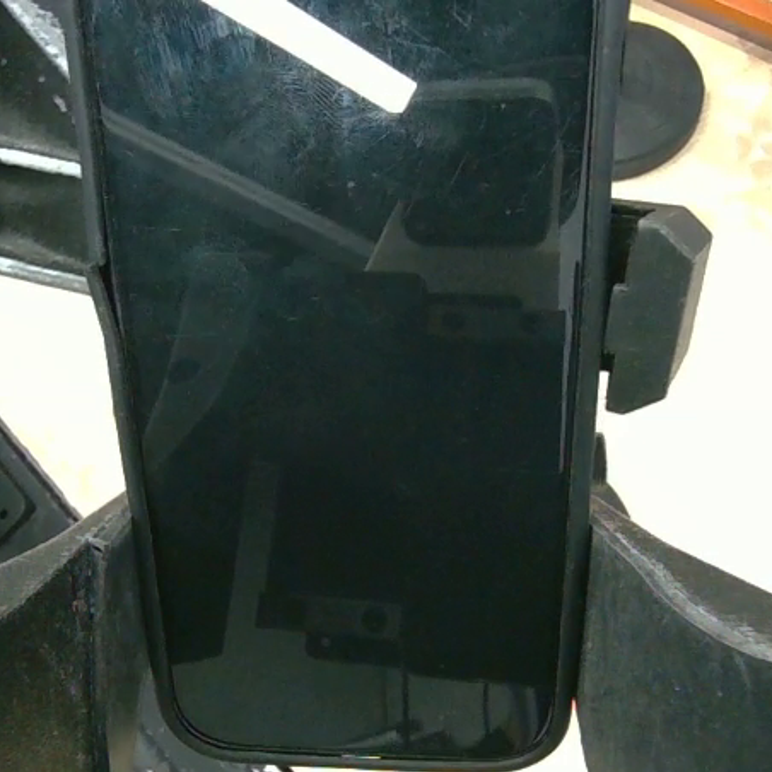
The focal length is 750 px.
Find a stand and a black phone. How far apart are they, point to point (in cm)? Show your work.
Stand: at (660, 103), depth ≈ 43.4 cm
Black phone: at (347, 175), depth ≈ 9.8 cm
Difference across the image ≈ 23.3 cm
Depth difference = 43.4 − 9.8 = 33.6 cm
Straight-line distance = √(difference across the image² + depth difference²) = √(23.3² + 33.6²) = 40.9 cm
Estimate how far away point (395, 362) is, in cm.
10.6
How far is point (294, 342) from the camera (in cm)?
10.6
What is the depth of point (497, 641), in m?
0.12
